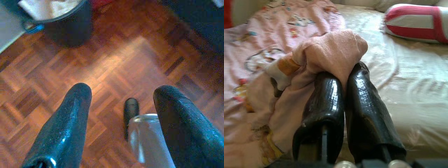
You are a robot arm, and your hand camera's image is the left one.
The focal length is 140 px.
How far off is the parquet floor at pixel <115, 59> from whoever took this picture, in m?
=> About 0.70 m.
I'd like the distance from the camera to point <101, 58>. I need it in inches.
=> About 28 in.
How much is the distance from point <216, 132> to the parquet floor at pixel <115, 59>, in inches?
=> About 26 in.
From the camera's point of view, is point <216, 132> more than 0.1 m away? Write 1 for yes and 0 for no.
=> 0
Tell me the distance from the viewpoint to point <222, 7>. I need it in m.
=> About 0.51 m.
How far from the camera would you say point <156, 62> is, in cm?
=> About 69 cm.
